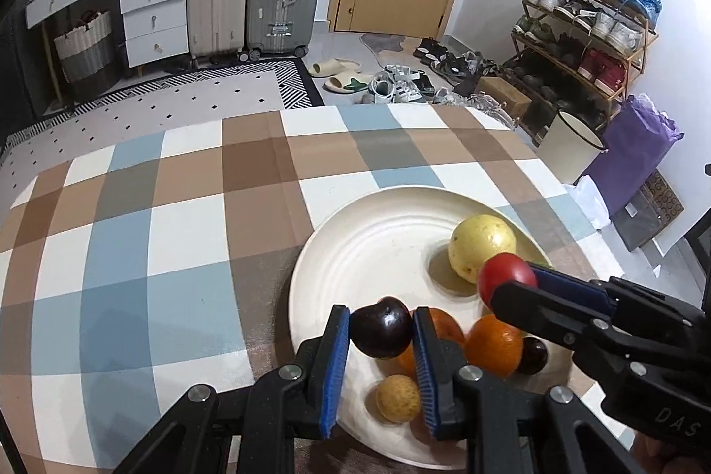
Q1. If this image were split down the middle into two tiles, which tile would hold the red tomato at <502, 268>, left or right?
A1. right

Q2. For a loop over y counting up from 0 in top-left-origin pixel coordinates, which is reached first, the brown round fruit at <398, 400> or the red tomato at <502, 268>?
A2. the red tomato

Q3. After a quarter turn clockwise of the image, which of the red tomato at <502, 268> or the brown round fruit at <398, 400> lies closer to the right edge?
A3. the red tomato

